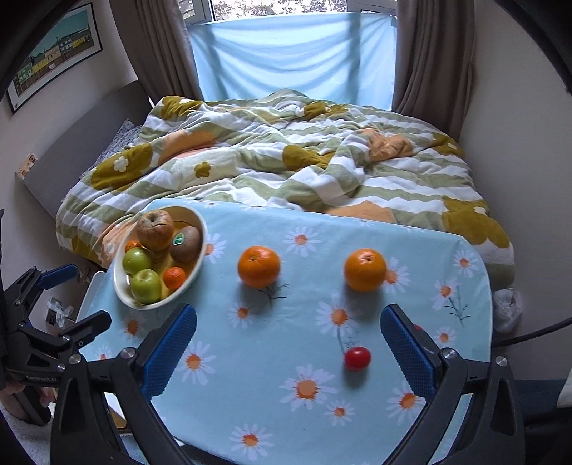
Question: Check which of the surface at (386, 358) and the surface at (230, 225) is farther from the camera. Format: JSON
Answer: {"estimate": "surface at (230, 225)"}

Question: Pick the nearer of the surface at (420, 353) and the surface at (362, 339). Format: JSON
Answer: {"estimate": "surface at (420, 353)"}

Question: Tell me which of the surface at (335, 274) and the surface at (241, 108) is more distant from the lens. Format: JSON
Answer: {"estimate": "surface at (241, 108)"}

